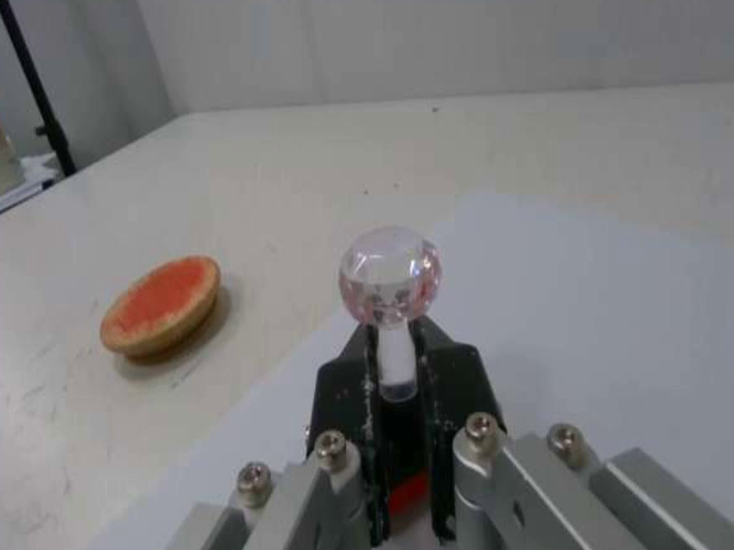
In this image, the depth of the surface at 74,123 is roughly 0.945 m.
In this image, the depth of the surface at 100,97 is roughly 0.947 m.
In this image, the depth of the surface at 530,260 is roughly 0.222 m.
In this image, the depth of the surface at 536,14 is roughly 0.347 m.
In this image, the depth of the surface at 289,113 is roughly 0.536 m.
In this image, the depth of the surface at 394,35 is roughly 0.431 m.
